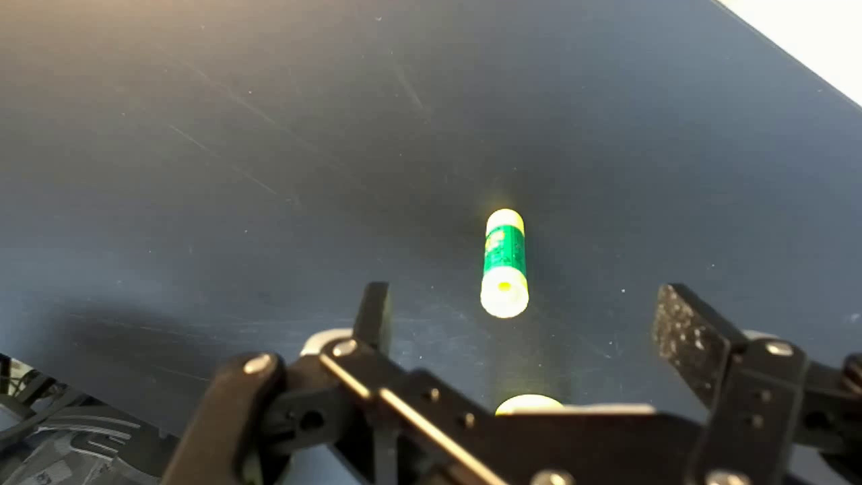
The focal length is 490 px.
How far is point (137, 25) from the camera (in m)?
0.386
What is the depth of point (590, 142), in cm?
38.2
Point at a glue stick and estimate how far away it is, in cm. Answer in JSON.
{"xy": [504, 297], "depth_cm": 32.9}
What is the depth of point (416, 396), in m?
0.090
